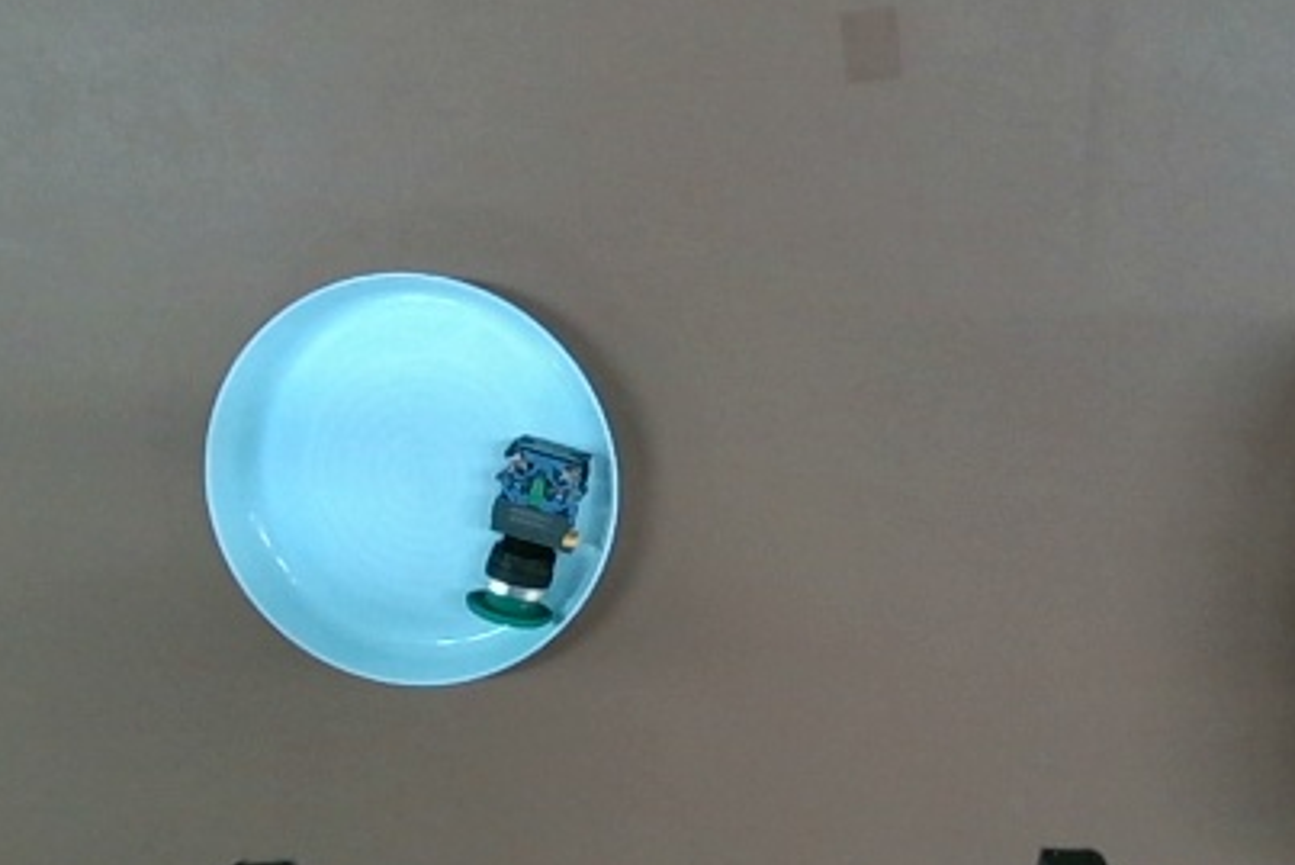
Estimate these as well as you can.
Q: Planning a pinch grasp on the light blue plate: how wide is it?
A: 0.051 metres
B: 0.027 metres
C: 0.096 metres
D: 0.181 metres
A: D
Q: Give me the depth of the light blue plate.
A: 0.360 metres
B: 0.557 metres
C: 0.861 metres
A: B
